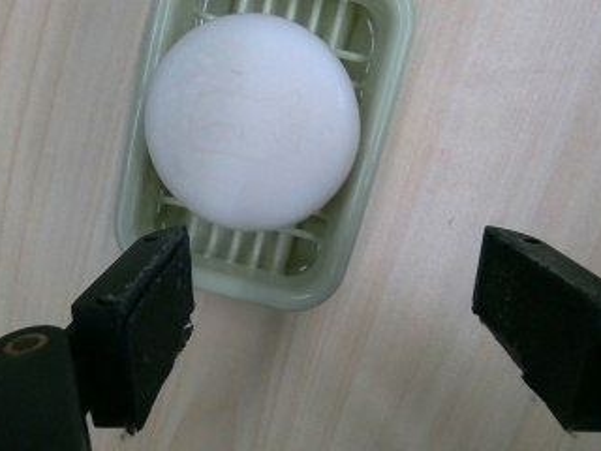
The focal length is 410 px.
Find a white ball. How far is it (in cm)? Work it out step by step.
Location: (252, 115)
Opposite edges: (145, 123), (357, 123)
Size in the image = 357 - 145 = 212 px
True size: about 6.3 cm
Distance from the camera = focal length * true size / size in the image = 410 * 6.3 / 212 = 12.2 cm
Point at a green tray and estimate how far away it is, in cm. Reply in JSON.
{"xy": [275, 267], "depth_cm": 16.1}
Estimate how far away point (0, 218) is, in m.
0.177
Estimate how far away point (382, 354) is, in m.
0.184
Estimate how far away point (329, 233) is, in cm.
14.8
